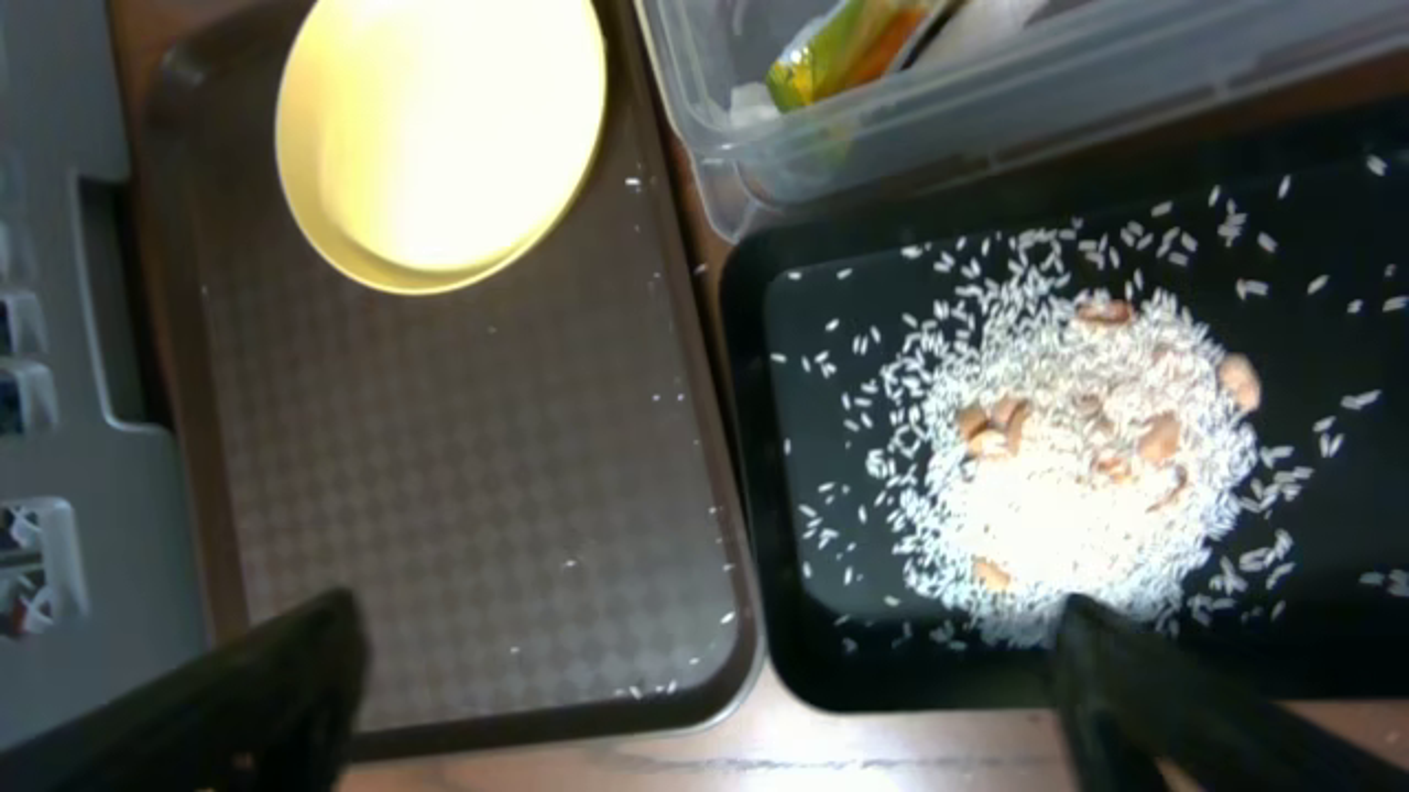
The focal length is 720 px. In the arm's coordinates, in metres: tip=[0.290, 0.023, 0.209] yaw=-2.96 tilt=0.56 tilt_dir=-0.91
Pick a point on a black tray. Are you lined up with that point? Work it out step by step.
Black tray: at (1308, 656)
Where the gripper would land: (841, 507)
Offset right in the picture ≈ 0.165 m
Offset up in the picture ≈ -0.049 m
Picture right, in the arm's axes = (cos(yaw), sin(yaw)) = (cos(-2.96), sin(-2.96)) = (-0.984, -0.181)
Picture up, in the arm's axes = (-sin(yaw), cos(yaw)) = (0.181, -0.984)
Move = offset right · picture right + offset up · picture up = 0.165 · (-0.984, -0.181) + (-0.049) · (0.181, -0.984) = (-0.171, 0.018) m
Goal = tip + move = (0.290, 0.023) + (-0.171, 0.018) = (0.119, 0.041) m
Length of the move = √((-0.171)² + 0.018²) = 0.172 m
Lined up (within 0.02 m)? 0.172 ≥ 0.02, so no
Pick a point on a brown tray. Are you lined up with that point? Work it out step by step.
Brown tray: at (456, 454)
Where the gripper would land: (841, 507)
Offset right in the picture ≈ -0.188 m
Offset up in the picture ≈ 0.020 m
Picture right, in the arm's axes = (cos(yaw), sin(yaw)) = (cos(-2.96), sin(-2.96)) = (-0.984, -0.181)
Picture up, in the arm's axes = (-sin(yaw), cos(yaw)) = (0.181, -0.984)
Move = offset right · picture right + offset up · picture up = -0.188 · (-0.984, -0.181) + 0.020 · (0.181, -0.984) = (0.189, 0.014) m
Goal = tip + move = (0.290, 0.023) + (0.189, 0.014) = (0.479, 0.037) m
Length of the move = √(0.189² + 0.014²) = 0.190 m
Lined up (within 0.02 m)? 0.190 ≥ 0.02, so no
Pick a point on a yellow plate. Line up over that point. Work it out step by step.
Yellow plate: at (443, 91)
Where the gripper would land: (841, 507)
Offset right in the picture ≈ -0.196 m
Offset up in the picture ≈ 0.205 m
Picture right, in the arm's axes = (cos(yaw), sin(yaw)) = (cos(-2.96), sin(-2.96)) = (-0.984, -0.181)
Picture up, in the arm's axes = (-sin(yaw), cos(yaw)) = (0.181, -0.984)
Move = offset right · picture right + offset up · picture up = -0.196 · (-0.984, -0.181) + 0.205 · (0.181, -0.984) = (0.230, -0.166) m
Goal = tip + move = (0.290, 0.023) + (0.230, -0.166) = (0.520, -0.143) m
Length of the move = √(0.230² + (-0.166)²) = 0.284 m
Already lined up (within 0.02 m)? 0.284 ≥ 0.02, so no
